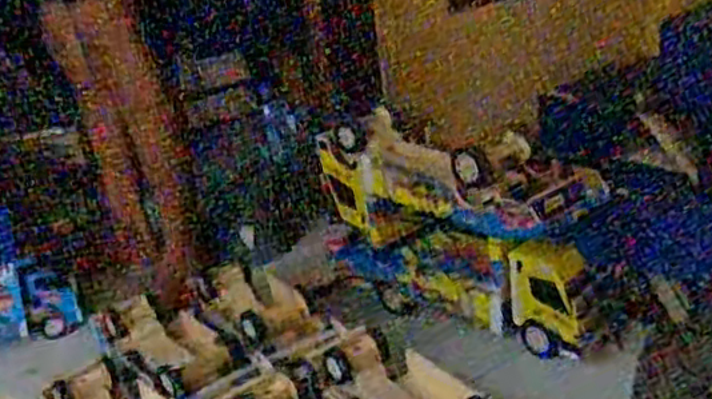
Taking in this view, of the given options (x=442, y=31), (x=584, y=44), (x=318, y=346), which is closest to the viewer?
(x=318, y=346)

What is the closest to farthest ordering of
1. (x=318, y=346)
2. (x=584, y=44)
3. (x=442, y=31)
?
(x=318, y=346), (x=584, y=44), (x=442, y=31)

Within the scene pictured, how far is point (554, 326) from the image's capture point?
1184mm

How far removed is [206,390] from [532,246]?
1.606 ft

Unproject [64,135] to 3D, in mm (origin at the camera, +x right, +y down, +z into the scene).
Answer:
(-501, -110, 1420)

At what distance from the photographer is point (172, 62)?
1439 mm

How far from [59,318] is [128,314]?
0.241 m

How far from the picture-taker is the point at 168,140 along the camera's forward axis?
57.34 inches

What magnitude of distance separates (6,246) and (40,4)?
0.404 metres

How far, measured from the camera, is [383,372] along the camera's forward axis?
103.7cm

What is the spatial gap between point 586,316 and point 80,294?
832 mm

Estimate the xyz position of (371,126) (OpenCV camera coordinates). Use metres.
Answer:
(0.025, -0.118, 1.329)

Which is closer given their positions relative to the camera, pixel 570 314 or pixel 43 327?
pixel 570 314

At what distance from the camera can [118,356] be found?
1147mm

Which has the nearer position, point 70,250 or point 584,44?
point 584,44

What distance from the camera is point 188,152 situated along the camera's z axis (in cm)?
145.8

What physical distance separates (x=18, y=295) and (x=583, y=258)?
90.3cm

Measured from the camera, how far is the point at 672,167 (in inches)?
45.43

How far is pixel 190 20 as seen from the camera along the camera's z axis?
1.430 m

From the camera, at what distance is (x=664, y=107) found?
113.1 cm

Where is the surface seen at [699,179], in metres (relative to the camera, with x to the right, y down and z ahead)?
(0.466, -0.027, 1.114)

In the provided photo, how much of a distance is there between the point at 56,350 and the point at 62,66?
480 mm
